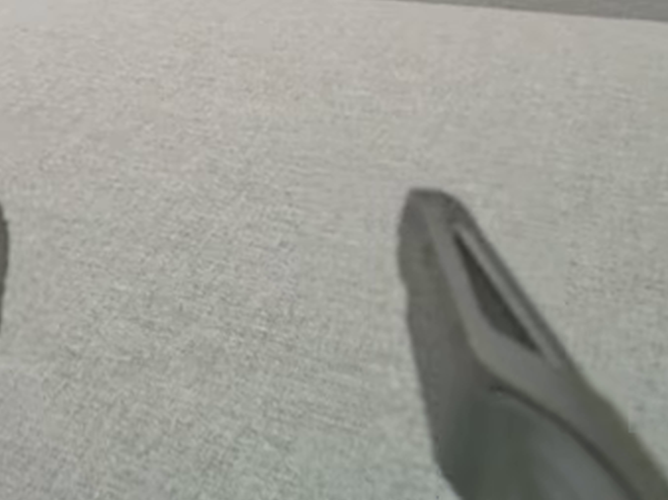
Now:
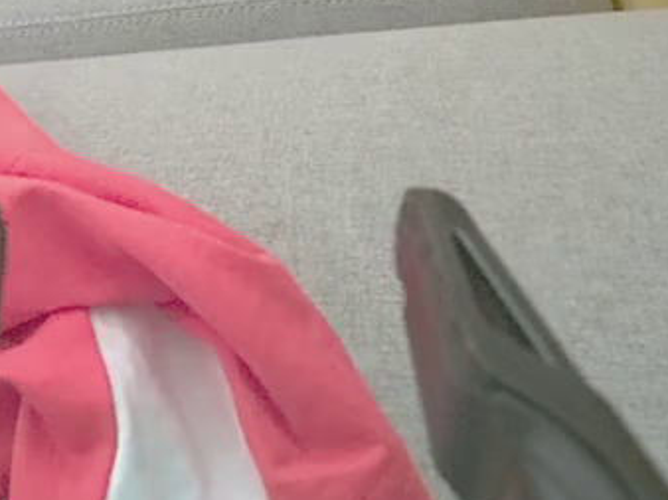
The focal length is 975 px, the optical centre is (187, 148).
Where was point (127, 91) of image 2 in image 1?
[643, 83]
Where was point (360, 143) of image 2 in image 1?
out of view
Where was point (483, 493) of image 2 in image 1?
on the gripper
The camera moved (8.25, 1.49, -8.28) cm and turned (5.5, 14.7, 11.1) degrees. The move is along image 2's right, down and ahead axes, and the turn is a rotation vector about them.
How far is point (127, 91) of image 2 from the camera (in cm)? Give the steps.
Match in image 1: (643, 83)
Lens distortion: small
With the camera's turn undone = (643, 83) rotated by (-5.5, -14.7, -11.1) degrees = (355, 122)
Parallax in x = 355 - 127 = 228 px
Pixels from centre = 355 - 187 = 168 px
Depth = (focal length · move right - pixels from centre · move ahead) / parallax = (975 · 8.25 - 168 · (-8.28)) / 228 = (8043.75 - (-1391.04)) / 228 = 9434.79 / 228 = 41.4 cm
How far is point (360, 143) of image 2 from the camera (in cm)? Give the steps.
Match in image 1: out of view, so can't triangulate
Estimated depth ≈ 33.5 cm
